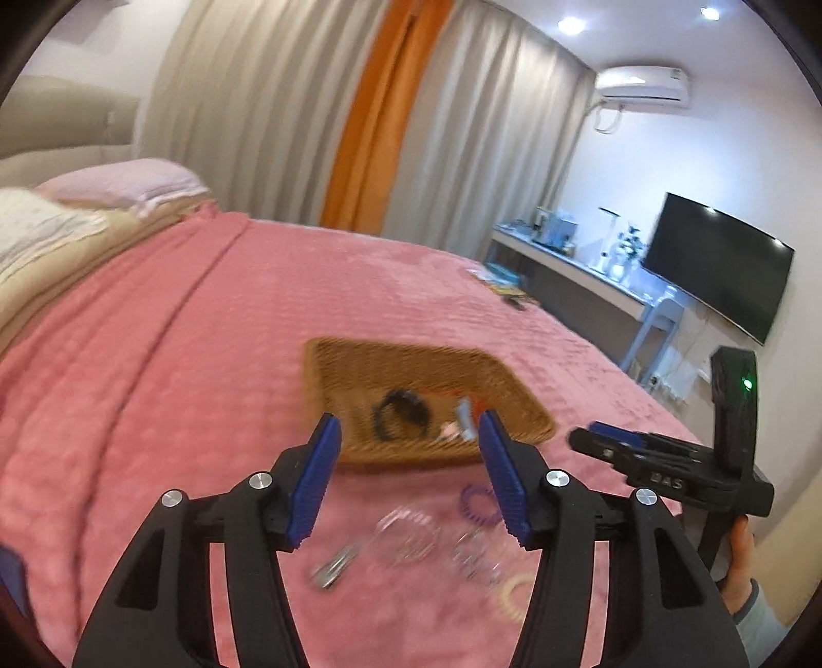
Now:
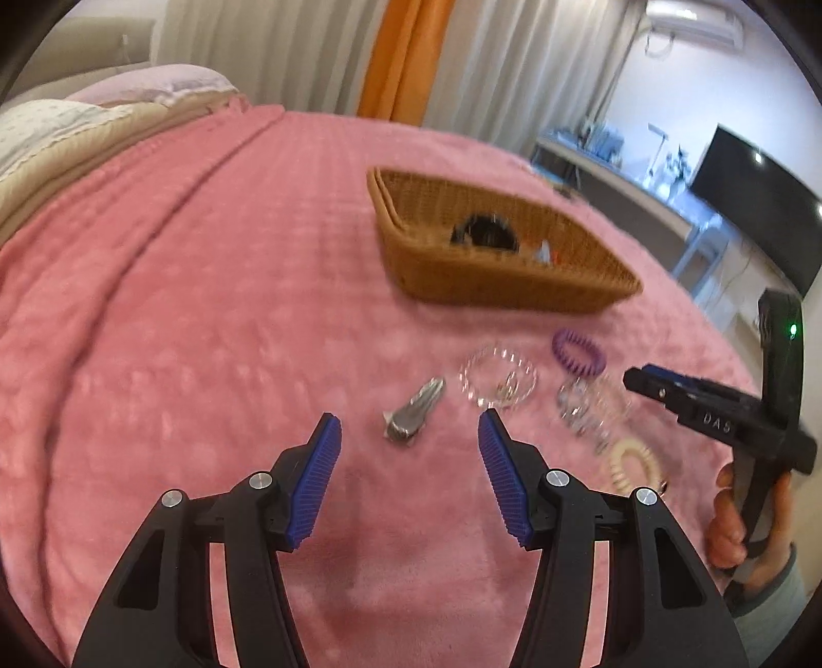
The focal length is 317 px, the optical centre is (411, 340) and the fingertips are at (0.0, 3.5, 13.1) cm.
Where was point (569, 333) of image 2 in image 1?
[476, 486]
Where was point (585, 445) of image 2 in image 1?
[477, 584]
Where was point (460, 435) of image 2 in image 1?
[367, 584]
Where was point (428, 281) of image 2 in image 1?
[350, 459]
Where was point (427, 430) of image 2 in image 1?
[344, 580]
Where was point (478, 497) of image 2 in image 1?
[377, 627]
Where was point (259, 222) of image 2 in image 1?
[216, 385]
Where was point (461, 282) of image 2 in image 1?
[374, 462]
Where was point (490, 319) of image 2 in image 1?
[405, 483]
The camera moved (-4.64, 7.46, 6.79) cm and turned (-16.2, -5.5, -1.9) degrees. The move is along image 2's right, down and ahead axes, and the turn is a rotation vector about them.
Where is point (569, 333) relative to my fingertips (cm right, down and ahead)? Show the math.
Match in image 1: (476, 486)
Lens distortion: too large to triangulate
Estimated depth ≈ 26.3 cm
Right of the camera ≈ 14.4 cm
Down from the camera ≈ -0.6 cm
Offset = (right, down, depth) - fingertips = (14.4, -0.6, 26.3) - (0.0, 3.5, 13.1) = (14.4, -4.1, 13.2) cm
Would the fingertips close on that exact spot? no
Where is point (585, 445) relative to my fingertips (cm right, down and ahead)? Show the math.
Match in image 1: (477, 584)
Lens distortion: too large to triangulate
Estimated depth ≈ 18.4 cm
Right of the camera ≈ 11.9 cm
Down from the camera ≈ 7.2 cm
Offset = (right, down, depth) - fingertips = (11.9, 7.2, 18.4) - (0.0, 3.5, 13.1) = (11.9, 3.7, 5.3) cm
Would the fingertips close on that exact spot? no
